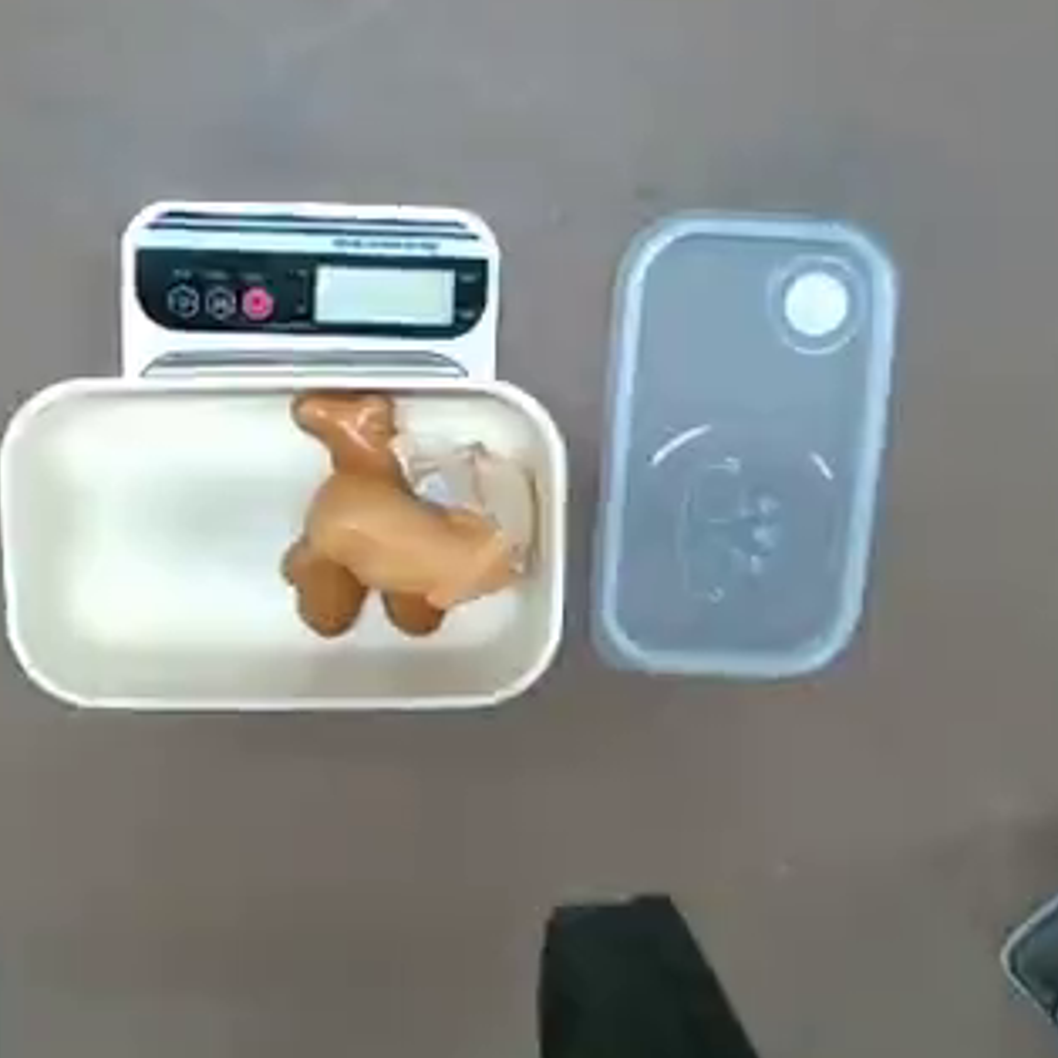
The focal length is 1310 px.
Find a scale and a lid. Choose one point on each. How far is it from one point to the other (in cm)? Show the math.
Scale: at (230, 284), depth ≈ 51.6 cm
Lid: at (756, 325), depth ≈ 53.7 cm
Gap across the image ≈ 21.5 cm
Depth gap = 53.7 - 51.6 = 2.1 cm
Total distance = √(gap across the image² + depth gap²) = √(21.5² + 2.1²) = 21.6 cm
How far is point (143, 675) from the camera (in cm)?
48.8
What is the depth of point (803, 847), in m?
0.583
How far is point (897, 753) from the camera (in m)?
0.574
